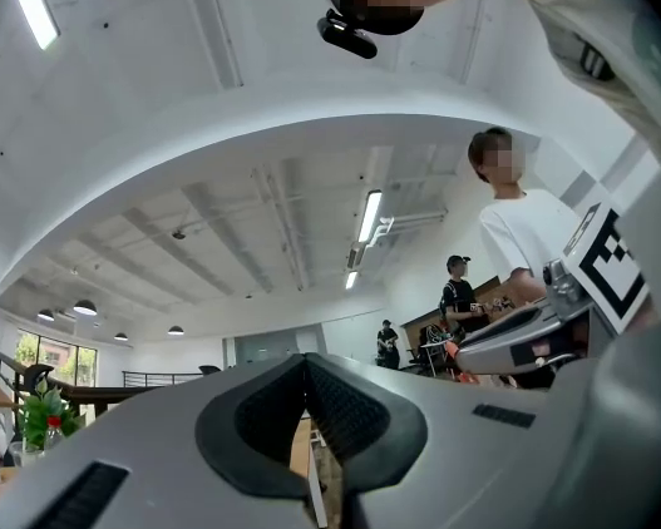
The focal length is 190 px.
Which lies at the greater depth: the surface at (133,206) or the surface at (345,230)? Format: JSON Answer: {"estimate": "surface at (345,230)"}
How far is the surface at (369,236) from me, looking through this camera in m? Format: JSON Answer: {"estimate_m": 3.35}
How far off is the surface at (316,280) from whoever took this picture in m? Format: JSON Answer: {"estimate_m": 5.90}
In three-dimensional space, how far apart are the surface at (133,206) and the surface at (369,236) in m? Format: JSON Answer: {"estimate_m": 3.21}
